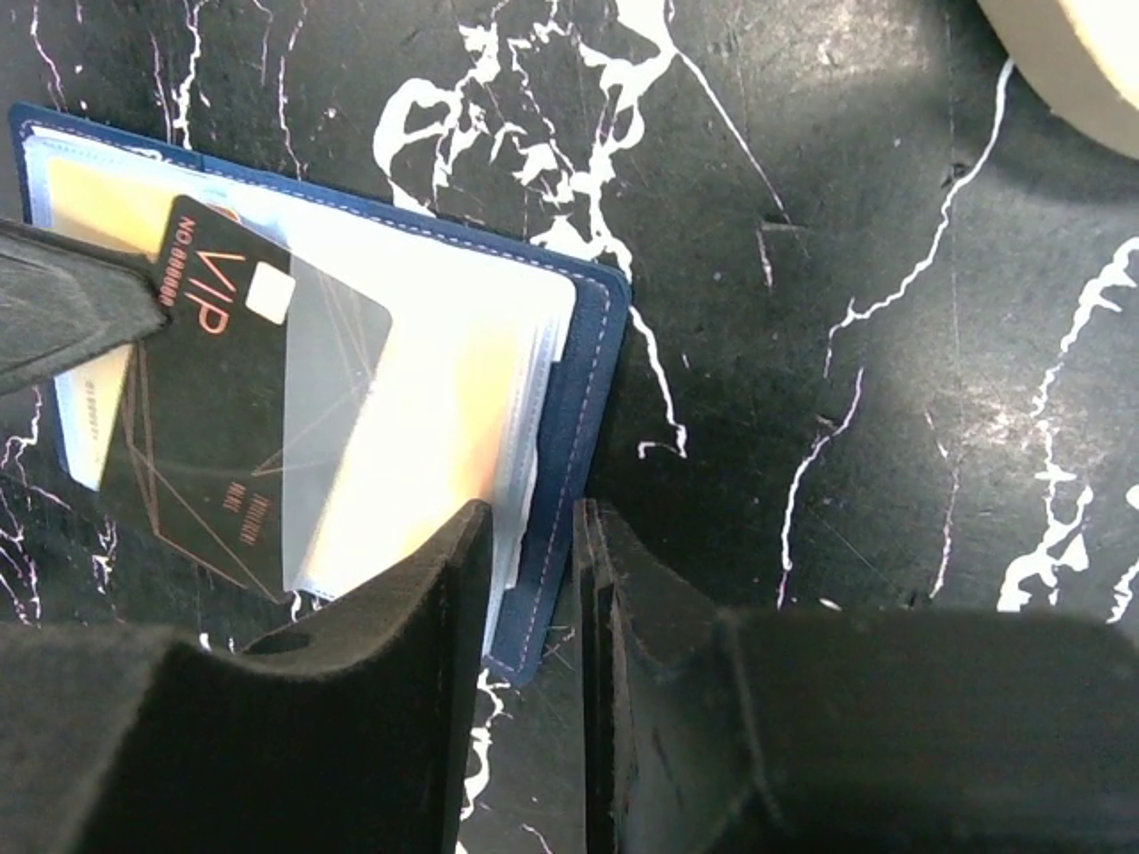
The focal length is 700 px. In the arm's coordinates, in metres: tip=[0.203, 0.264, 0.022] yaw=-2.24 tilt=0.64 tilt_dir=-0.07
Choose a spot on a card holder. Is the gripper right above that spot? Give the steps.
Card holder: pixel (584, 365)
Where the gripper would land: (537, 507)
Offset right in the picture ≈ 0.009 m
Offset up in the picture ≈ 0.032 m
Picture right, in the arm's axes = (cos(yaw), sin(yaw)) = (cos(-2.24), sin(-2.24)) = (-0.620, -0.784)
Picture up, in the arm's axes = (-sin(yaw), cos(yaw)) = (0.784, -0.620)
Move = offset right × picture right + offset up × picture up = 0.009 × (-0.620, -0.784) + 0.032 × (0.784, -0.620) = (0.020, -0.027) m
Goal = tip + move = (0.203, 0.264) + (0.020, -0.027) = (0.223, 0.237) m
Distance to move = √(0.020² + (-0.027)²) = 0.034 m
Lined up (within 0.02 m)? 0.034 ≥ 0.02, so no
